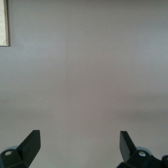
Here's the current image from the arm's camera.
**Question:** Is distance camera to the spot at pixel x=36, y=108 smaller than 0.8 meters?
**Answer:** Yes.

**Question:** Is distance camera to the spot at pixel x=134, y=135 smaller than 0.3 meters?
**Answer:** No.

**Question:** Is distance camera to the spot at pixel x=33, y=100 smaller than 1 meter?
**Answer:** Yes.

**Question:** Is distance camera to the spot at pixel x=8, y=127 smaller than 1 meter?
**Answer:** Yes.

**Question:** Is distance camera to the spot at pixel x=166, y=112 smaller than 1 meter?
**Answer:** Yes.

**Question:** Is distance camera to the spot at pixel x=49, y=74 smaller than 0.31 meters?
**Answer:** No.

